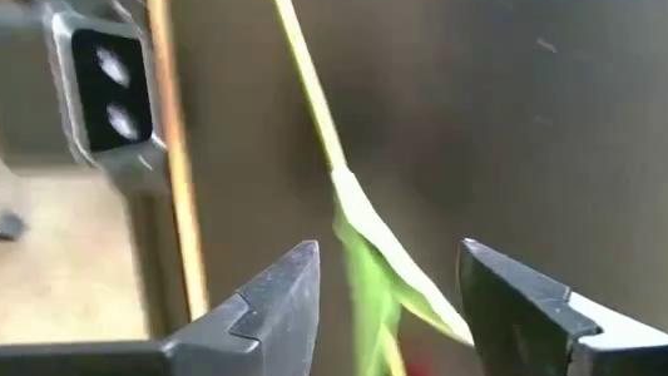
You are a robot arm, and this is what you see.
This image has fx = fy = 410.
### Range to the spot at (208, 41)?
16.6 centimetres

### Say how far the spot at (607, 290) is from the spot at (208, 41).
21.2 centimetres

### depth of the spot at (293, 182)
17.8 centimetres

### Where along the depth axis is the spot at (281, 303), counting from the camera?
6.9 centimetres

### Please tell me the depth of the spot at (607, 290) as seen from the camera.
18.6 centimetres

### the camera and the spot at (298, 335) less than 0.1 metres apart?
yes

